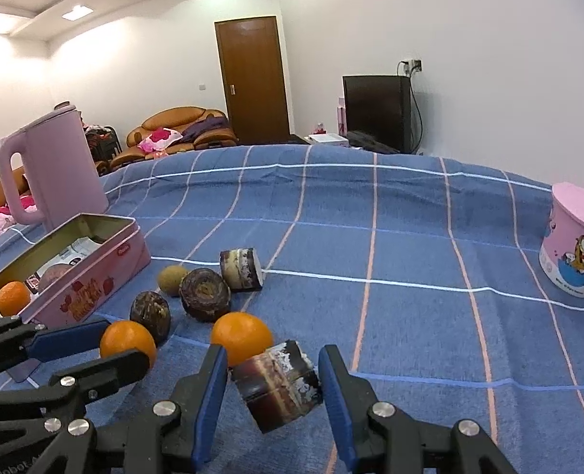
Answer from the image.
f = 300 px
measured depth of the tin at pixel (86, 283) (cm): 21.5
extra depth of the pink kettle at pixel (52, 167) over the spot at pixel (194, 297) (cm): 15.7
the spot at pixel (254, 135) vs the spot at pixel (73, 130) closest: spot at pixel (73, 130)
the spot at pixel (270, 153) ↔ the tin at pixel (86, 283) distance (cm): 28.8
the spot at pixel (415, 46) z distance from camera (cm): 128.1
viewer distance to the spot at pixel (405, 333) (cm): 18.2
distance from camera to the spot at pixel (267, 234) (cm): 31.7
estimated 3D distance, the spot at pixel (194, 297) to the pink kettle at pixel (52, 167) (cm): 39.6
